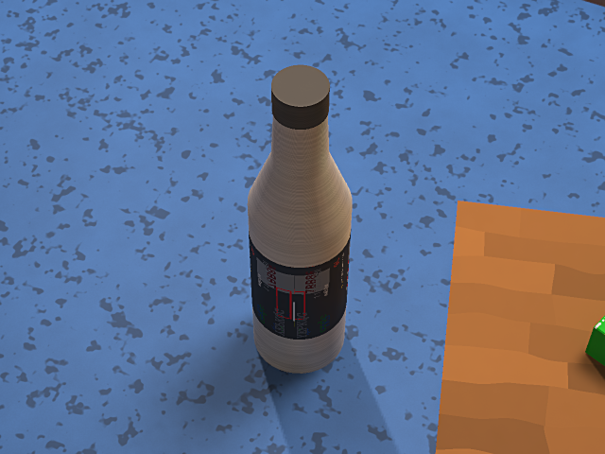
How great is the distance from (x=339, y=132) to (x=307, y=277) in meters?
0.24

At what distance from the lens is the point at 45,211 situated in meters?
0.86

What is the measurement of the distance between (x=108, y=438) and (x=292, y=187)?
8.43 inches

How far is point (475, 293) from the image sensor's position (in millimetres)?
819

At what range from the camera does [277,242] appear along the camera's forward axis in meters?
0.68

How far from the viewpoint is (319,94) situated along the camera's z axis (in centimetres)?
61.3

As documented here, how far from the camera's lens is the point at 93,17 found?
988mm

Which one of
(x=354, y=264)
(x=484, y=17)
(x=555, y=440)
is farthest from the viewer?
(x=484, y=17)

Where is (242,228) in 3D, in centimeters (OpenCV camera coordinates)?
(-4.2, 0.1, 85.3)

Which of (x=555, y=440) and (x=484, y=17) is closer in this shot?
(x=555, y=440)

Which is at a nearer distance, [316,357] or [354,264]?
[316,357]

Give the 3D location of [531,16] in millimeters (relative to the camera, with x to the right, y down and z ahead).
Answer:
(188, -173, 992)

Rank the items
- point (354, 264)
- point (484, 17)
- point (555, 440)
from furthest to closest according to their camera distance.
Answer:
point (484, 17) > point (354, 264) > point (555, 440)

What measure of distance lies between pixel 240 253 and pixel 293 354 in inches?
4.16

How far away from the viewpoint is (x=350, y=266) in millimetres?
833

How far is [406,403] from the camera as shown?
0.77 meters

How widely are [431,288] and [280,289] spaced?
0.15m

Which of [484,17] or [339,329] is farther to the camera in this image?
[484,17]

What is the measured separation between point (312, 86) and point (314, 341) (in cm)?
19.8

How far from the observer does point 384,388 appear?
2.536ft

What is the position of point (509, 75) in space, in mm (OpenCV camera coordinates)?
(162, -119, 949)

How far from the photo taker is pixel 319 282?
27.74 inches

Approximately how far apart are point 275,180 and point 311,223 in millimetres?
32
